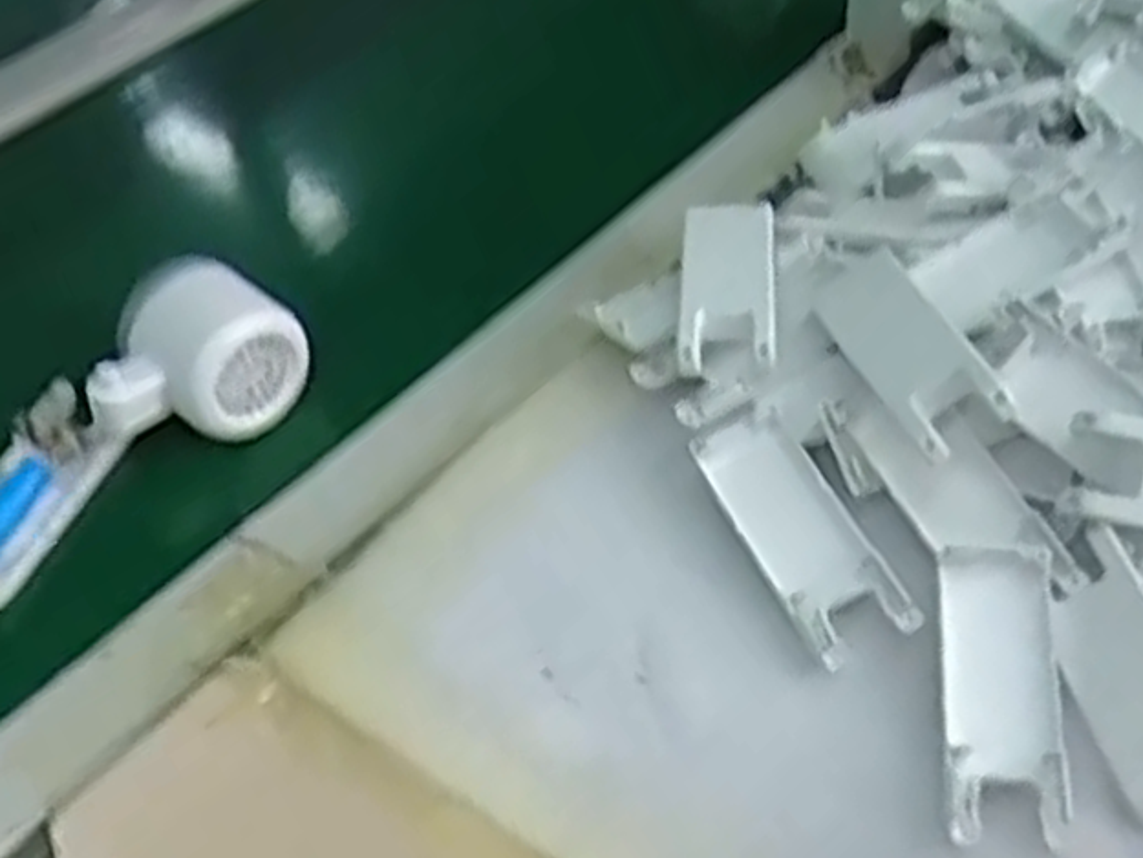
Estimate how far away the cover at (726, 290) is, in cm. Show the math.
Endpoints: (702, 206), (701, 375)
Physical size ≈ 7.1 cm
Apparent size = √((702 − 701)² + (375 − 206)²) = 169 px
Focal length ≈ 1360 px
Depth = focal length × physical size / apparent size = 1360 × 7.1 / 169 = 57.1 cm
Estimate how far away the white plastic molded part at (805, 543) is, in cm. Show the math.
Endpoints: (693, 440), (840, 661)
Physical size ≈ 9.9 cm
Apparent size = √((840 − 693)² + (661 − 440)²) = 265 px
Depth = focal length × physical size / apparent size = 1360 × 9.9 / 265 = 50.8 cm
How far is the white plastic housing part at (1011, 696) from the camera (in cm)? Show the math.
Endpoints: (1034, 547), (1049, 847)
Physical size ≈ 10.3 cm
Apparent size = √((1049 − 1034)² + (847 − 547)²) = 300 px
Depth = focal length × physical size / apparent size = 1360 × 10.3 / 300 = 46.7 cm
